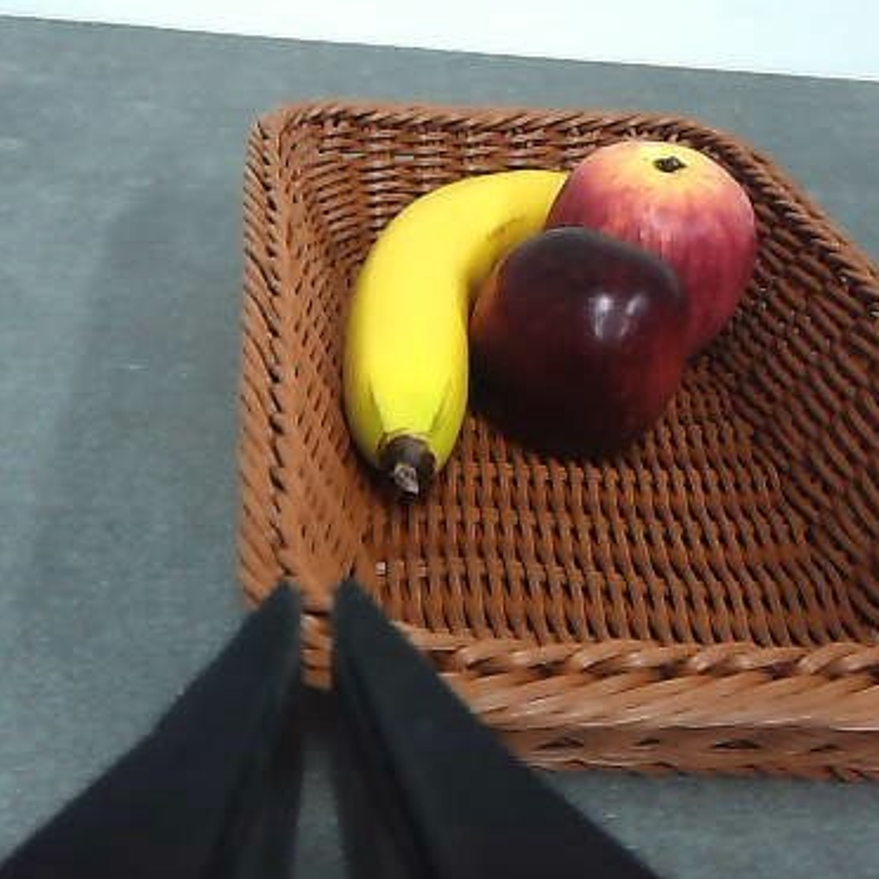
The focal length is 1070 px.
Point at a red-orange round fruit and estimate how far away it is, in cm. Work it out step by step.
Position in the image: (660, 206)
Edges: (592, 154), (740, 297)
Span in the image = sqrt((740 - 592)^2 + (297 - 154)^2) = 206 px
Real span ≈ 6.7 cm
Depth = focal length * real span / span in the image = 1070 * 6.7 / 206 = 34.8 cm
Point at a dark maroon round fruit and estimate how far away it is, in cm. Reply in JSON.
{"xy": [580, 334], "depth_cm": 30.1}
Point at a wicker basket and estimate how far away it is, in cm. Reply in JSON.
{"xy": [679, 662], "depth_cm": 19.5}
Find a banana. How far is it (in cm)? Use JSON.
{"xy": [424, 320], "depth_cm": 31.7}
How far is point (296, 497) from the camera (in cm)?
22.2
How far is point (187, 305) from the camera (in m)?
0.412
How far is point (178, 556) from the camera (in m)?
0.297
